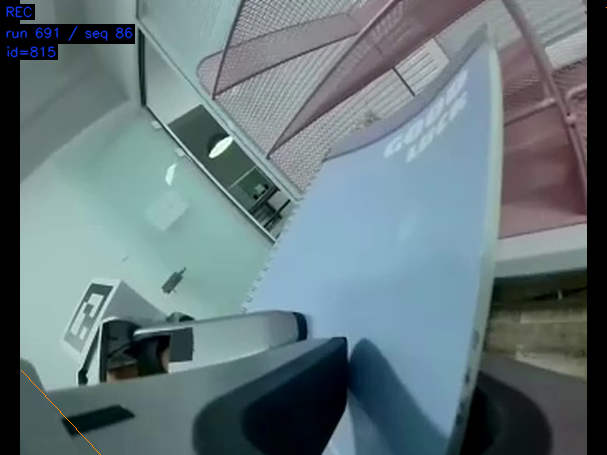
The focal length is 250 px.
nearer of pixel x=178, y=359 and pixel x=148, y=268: pixel x=178, y=359
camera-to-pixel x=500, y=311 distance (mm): 763
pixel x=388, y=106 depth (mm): 716
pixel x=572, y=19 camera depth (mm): 224
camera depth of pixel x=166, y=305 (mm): 1785
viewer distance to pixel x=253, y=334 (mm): 130
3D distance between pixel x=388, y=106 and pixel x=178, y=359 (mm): 815
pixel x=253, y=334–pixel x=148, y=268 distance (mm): 2010
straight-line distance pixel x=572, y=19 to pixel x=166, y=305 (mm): 2413
